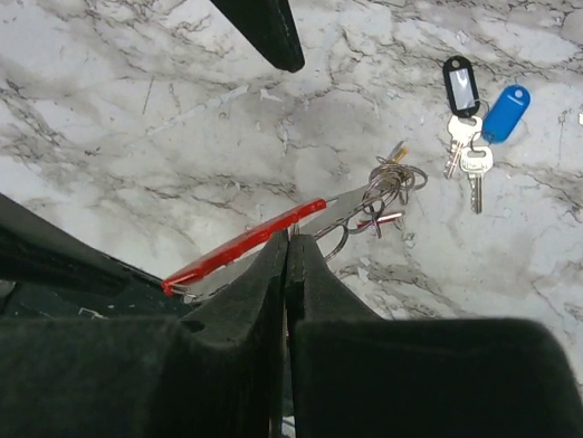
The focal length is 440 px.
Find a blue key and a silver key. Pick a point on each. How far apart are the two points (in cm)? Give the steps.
Blue key: pixel (514, 101), depth ≈ 33.4 cm
Silver key: pixel (477, 160), depth ≈ 34.1 cm
Difference across the image ≈ 5.2 cm
Depth difference = 34.1 - 33.4 = 0.7 cm
Total distance = √(difference across the image² + depth difference²) = √(5.2² + 0.7²) = 5.2 cm
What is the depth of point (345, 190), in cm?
35.2
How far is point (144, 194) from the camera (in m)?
0.365
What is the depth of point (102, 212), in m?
0.369
